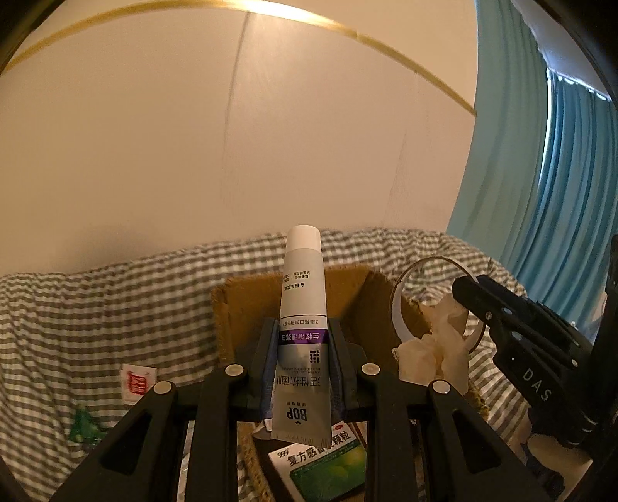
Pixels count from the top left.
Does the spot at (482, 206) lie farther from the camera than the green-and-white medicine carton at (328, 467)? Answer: Yep.
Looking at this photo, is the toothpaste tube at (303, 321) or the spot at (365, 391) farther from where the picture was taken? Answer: The toothpaste tube at (303, 321).
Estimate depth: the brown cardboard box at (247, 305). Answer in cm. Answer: About 29.8 cm.
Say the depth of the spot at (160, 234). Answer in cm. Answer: About 36.5 cm.
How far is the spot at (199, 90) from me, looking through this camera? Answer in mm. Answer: About 269 mm.
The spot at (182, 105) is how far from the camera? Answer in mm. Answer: About 271 mm.
